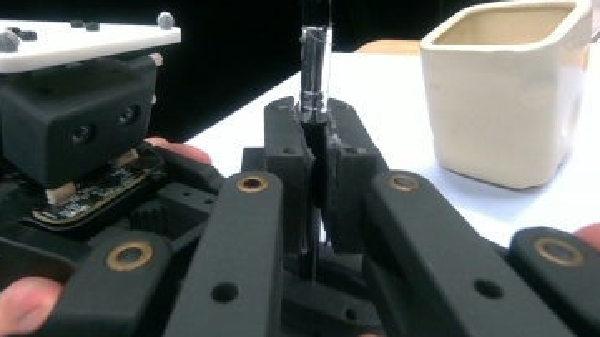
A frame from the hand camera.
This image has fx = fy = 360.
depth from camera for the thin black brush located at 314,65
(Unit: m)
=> 0.092 meters
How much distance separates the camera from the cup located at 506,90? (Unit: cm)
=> 21.0 centimeters
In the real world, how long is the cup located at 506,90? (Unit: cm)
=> 13.1 centimeters
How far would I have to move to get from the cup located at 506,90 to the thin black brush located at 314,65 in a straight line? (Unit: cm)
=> 17.1 centimeters
